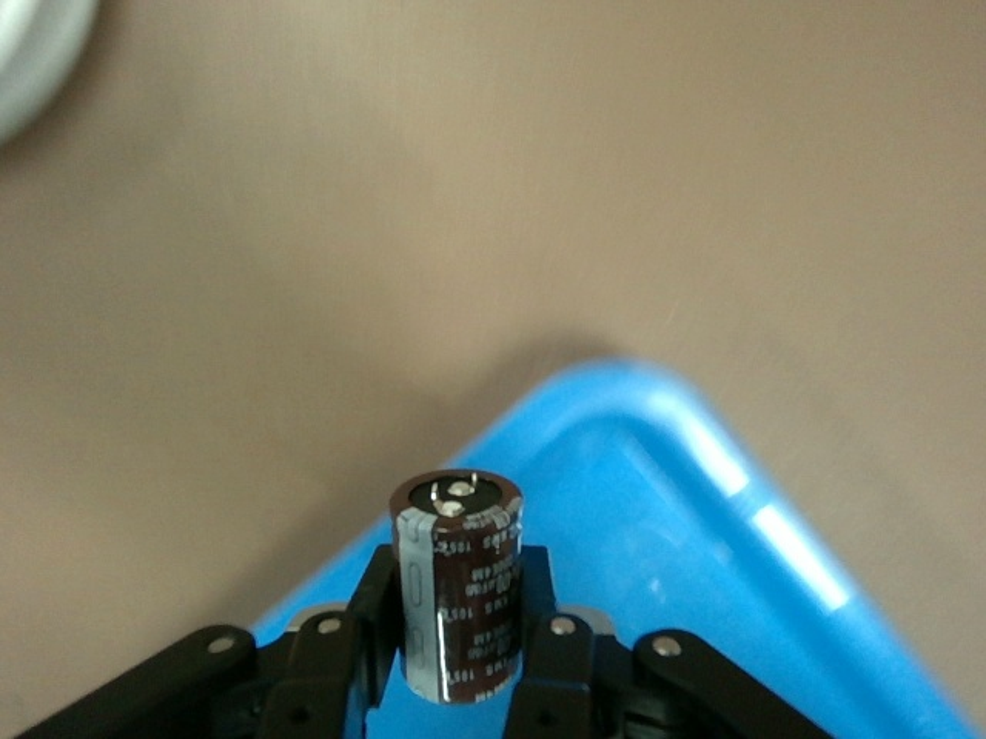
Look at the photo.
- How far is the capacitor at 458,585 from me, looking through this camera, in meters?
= 0.125
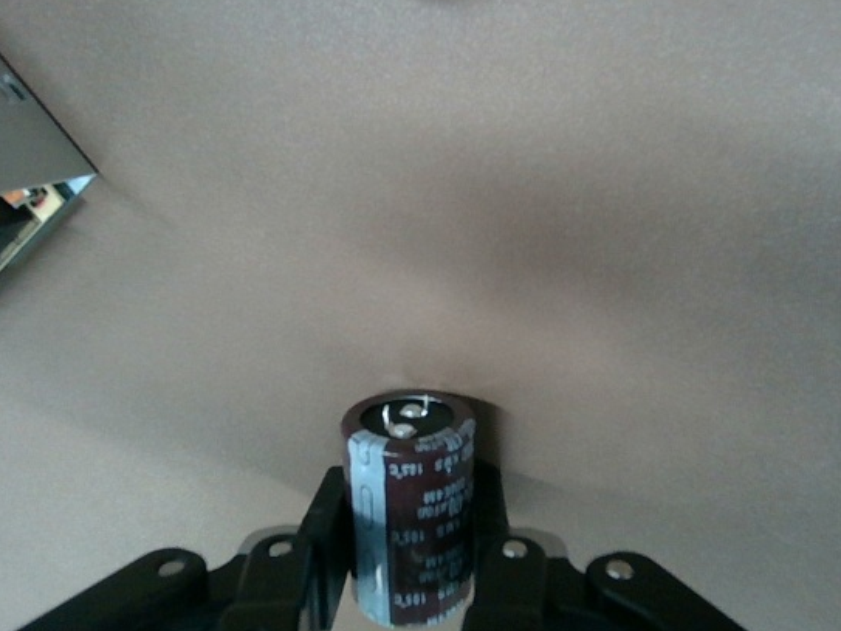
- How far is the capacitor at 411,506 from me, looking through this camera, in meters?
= 0.127
